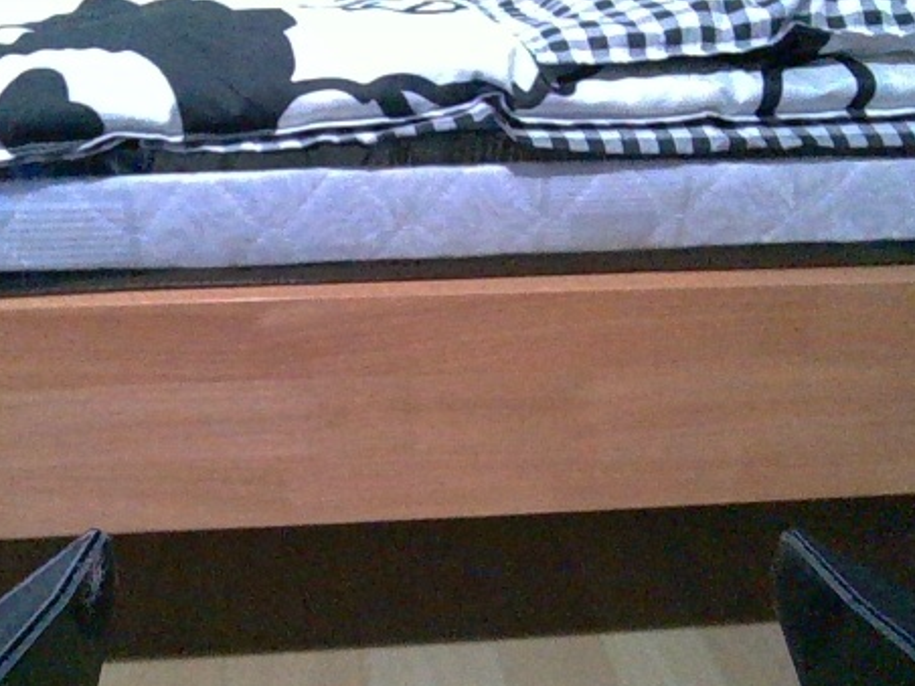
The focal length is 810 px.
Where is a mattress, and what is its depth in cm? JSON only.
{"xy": [306, 215], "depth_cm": 47.3}
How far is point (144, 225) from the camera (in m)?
0.459
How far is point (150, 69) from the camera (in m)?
0.430
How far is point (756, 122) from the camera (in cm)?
48.4
